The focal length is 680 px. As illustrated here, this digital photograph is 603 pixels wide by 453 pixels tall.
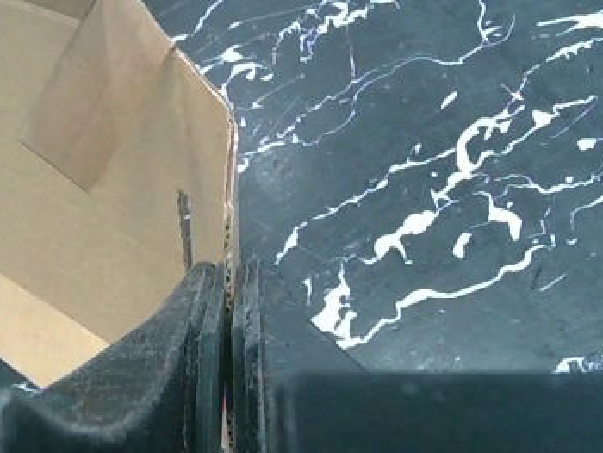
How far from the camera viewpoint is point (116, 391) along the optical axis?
7.8 centimetres

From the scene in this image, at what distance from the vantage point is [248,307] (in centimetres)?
11.2

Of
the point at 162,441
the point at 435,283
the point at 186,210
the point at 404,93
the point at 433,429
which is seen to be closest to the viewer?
the point at 433,429

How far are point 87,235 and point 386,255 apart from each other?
11.7 cm

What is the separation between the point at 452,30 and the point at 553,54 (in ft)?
0.152

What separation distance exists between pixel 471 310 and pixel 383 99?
10.4 cm

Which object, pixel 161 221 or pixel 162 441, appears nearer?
pixel 162 441

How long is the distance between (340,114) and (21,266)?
154 millimetres

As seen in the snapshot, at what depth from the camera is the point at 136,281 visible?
0.747 ft

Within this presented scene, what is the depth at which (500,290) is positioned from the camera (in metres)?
0.262

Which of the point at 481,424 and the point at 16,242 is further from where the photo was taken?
the point at 16,242

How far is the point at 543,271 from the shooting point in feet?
0.861

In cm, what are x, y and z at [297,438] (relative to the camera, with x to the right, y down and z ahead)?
(0.0, 1.3, 4.2)

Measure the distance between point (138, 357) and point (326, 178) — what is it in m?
0.210

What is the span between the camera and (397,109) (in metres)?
0.303

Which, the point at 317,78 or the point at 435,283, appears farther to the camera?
the point at 317,78

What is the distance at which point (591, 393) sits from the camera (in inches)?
1.38

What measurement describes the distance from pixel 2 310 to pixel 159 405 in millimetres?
248

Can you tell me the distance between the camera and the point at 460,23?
12.47 inches

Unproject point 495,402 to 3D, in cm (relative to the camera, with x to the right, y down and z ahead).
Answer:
(1.0, 0.9, 3.5)

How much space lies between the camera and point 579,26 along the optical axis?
12.02 inches

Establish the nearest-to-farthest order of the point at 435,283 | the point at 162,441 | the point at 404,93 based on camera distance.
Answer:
the point at 162,441 < the point at 435,283 < the point at 404,93

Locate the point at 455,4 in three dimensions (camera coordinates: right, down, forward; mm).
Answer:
(73, -106, 322)
